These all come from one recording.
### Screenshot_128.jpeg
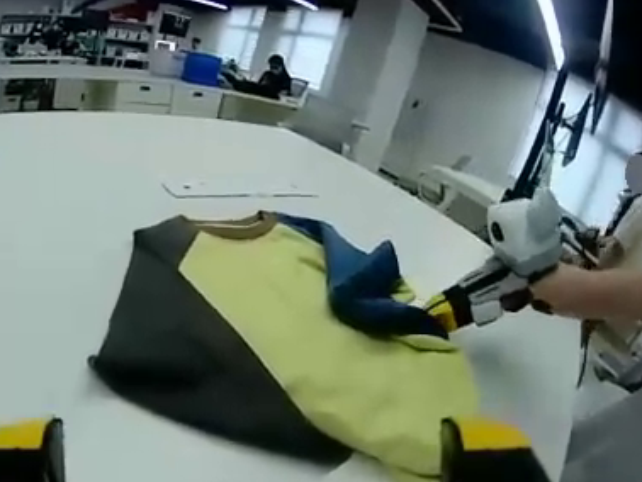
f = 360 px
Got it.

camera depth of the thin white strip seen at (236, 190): 55.7 cm
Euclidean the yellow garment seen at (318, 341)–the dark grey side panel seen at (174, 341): 12.3 cm
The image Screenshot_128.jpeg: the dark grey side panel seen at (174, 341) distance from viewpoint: 22.3 cm
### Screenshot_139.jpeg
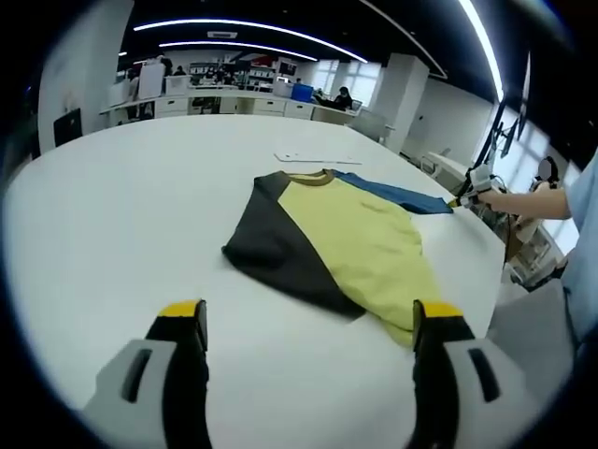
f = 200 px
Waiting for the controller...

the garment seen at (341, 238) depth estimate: 29.2 cm
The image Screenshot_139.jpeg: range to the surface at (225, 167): 39.3 cm
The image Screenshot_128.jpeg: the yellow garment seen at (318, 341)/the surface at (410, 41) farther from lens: the surface at (410, 41)
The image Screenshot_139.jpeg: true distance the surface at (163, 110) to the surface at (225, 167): 199.8 cm
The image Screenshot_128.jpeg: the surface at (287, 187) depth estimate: 65.4 cm
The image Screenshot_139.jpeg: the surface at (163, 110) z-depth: 142.7 cm
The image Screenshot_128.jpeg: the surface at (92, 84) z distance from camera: 209.7 cm
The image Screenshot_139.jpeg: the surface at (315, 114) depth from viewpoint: 251.6 cm
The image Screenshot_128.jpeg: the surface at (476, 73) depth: 434.5 cm
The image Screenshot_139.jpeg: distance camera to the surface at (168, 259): 19.9 cm
